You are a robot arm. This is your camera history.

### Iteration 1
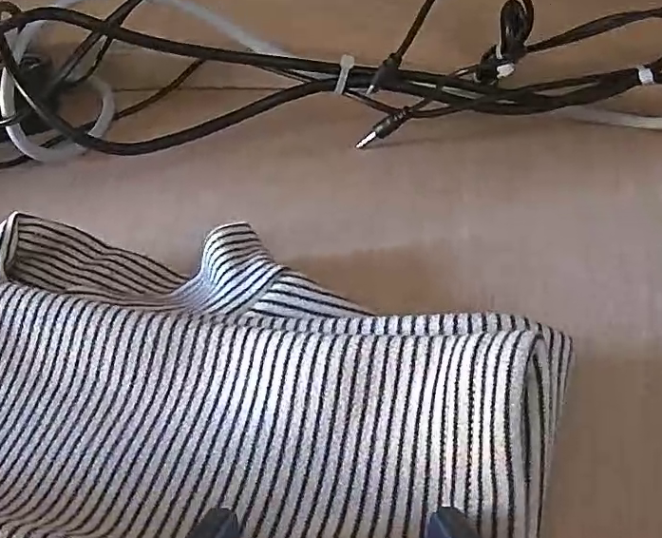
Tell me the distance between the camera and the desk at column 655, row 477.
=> I'd estimate 189 mm.
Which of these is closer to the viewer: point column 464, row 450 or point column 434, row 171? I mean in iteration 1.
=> Looks like point column 464, row 450.

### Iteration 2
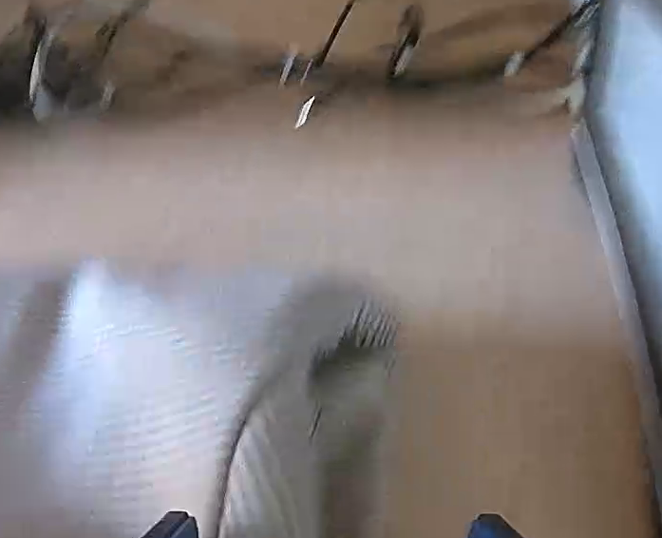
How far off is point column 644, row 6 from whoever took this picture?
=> Close to 317 mm.
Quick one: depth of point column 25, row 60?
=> 467 mm, roughly.

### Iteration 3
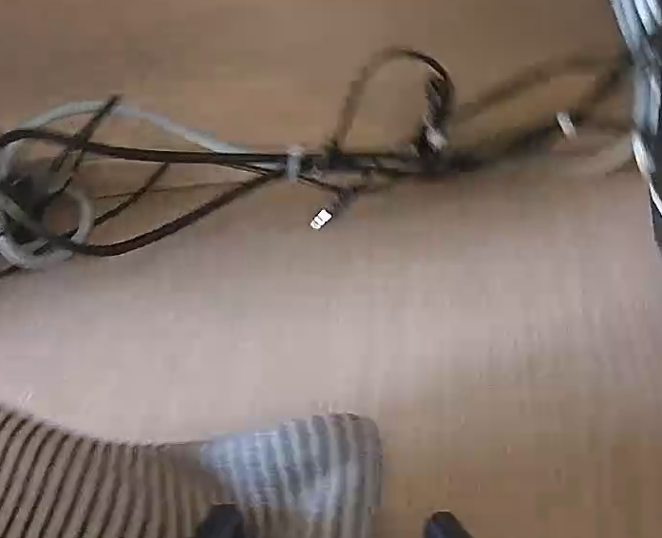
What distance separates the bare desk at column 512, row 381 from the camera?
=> About 262 mm from the camera.
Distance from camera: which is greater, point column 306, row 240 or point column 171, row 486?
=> Point column 306, row 240 is the farther one.

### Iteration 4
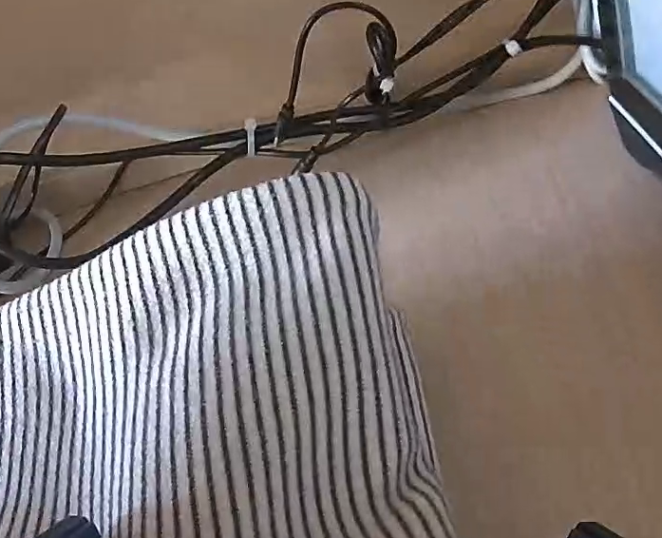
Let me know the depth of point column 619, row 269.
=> Estimated at 263 mm.
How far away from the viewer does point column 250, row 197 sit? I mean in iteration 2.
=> Close to 391 mm.
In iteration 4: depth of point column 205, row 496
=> Roughly 135 mm.
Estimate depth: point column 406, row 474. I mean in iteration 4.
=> Depth: 145 mm.
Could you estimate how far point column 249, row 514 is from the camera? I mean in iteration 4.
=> I'd estimate 133 mm.
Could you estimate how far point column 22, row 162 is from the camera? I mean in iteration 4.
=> The camera is 321 mm from point column 22, row 162.
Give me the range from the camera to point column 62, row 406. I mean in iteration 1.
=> Around 190 mm.
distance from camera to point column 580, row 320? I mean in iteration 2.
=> Estimated at 306 mm.
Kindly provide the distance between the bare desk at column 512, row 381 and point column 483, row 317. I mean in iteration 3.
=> 44 mm
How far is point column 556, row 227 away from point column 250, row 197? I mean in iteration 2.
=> Best guess: 168 mm.
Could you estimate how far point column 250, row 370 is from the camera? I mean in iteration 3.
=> About 289 mm from the camera.
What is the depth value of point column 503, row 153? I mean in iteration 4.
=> The depth is 357 mm.
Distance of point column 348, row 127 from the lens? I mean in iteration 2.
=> I'd say 457 mm.
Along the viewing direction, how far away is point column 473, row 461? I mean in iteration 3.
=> About 230 mm from the camera.
